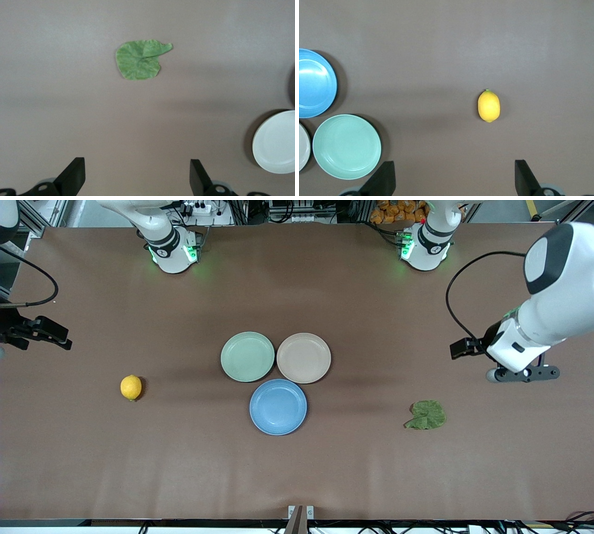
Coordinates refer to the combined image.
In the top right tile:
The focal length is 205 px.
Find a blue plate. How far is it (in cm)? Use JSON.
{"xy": [312, 83], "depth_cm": 58.2}
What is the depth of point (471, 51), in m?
0.587
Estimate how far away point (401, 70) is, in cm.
59.2
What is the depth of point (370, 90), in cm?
59.8
